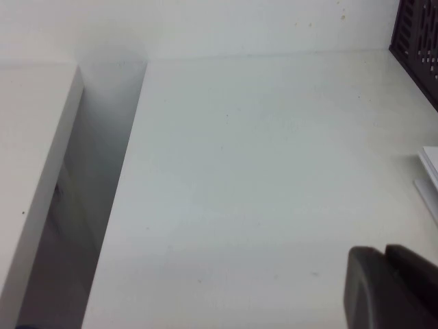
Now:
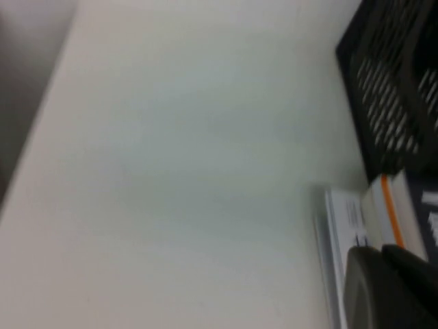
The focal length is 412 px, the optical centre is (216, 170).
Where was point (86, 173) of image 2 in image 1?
[174, 166]
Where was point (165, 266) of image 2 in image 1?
[266, 228]
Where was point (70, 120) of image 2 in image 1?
[152, 131]
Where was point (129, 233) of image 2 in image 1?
[223, 206]
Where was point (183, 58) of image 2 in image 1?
[245, 70]
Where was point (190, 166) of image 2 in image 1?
[272, 146]
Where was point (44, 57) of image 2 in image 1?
[122, 103]
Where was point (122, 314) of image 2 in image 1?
[232, 273]
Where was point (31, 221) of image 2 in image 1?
[130, 209]
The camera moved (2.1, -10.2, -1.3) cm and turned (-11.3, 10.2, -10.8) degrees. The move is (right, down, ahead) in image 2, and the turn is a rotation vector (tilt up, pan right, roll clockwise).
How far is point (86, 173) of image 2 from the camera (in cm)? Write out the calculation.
Match in image 1: (174, 166)
Lens distortion: small
Corrected for the turn = (174, 166) rotated by (11.3, -10.2, 10.8) degrees = (106, 67)
Shift in y = 67 − 173 = -106 px
Pixels from centre = 67 − 170 = -103 px
Depth = (focal length × move down − pixels from centre × move ahead) ÷ shift = (412 × (-10.2) − (-103) × (-1.3)) ÷ (-106) = (-4202.4 − 133.9) ÷ (-106) = -4336.3 ÷ (-106) = 40.9 cm
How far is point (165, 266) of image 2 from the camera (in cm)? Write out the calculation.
Match in image 1: (266, 228)
Lens distortion: small
Corrected for the turn = (266, 228) rotated by (11.3, -10.2, 10.8) degrees = (188, 148)
Shift in y = 148 − 266 = -118 px
Pixels from centre = 148 − 170 = -22 px
Depth = (focal length × move down − pixels from centre × move ahead) ÷ shift = (412 × (-10.2) − (-22) × (-1.3)) ÷ (-118) = (-4202.4 − 28.6) ÷ (-118) = -4231 ÷ (-118) = 35.9 cm
